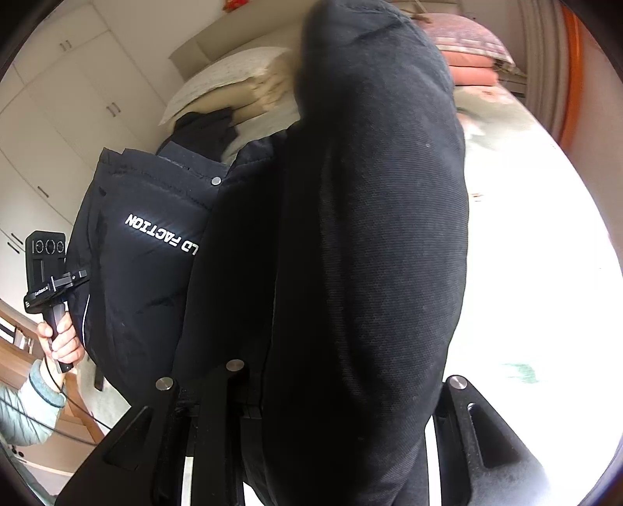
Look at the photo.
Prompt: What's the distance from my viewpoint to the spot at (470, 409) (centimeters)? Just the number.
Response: 5.6

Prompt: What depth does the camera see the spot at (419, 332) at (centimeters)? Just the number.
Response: 5.4

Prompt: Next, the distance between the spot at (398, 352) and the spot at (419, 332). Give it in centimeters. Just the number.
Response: 0.7

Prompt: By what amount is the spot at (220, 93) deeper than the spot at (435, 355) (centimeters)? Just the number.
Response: 83.4

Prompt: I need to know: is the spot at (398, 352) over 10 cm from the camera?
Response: no

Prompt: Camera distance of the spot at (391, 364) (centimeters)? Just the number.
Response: 5.5

